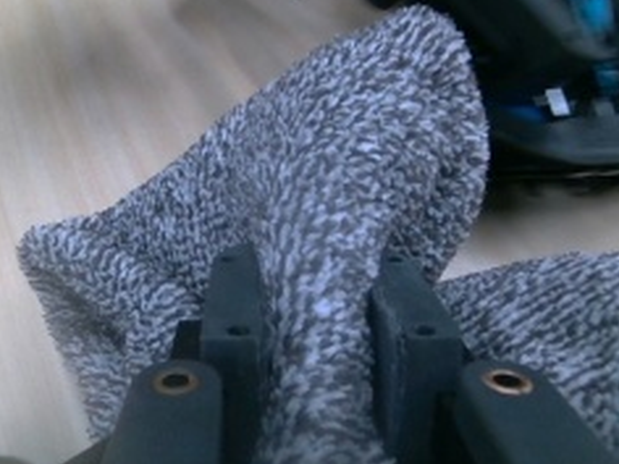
### How far away does the spot at pixel (334, 229) sit from the point where this was shot? Reply in plain English.
Somewhere near 8.6 cm.

### What distance separates the spot at pixel (211, 399) from the camera? Reply in plain English.
It's 6.2 cm away.

### Which one is deeper in the image, the spot at pixel (546, 252) or the spot at pixel (289, 30)? Reply in plain English.
My answer is the spot at pixel (289, 30).

### Find the distance between the spot at pixel (305, 43) and the camera. Reply in plain English.
Close to 20.1 cm.

### Estimate the distance from the camera to the spot at pixel (439, 363). Reply in plain English.
I'd say 7.1 cm.

### Now find how far the spot at pixel (289, 30) is from the spot at pixel (305, 43). Reply in plain English.
That's roughly 1.0 cm.

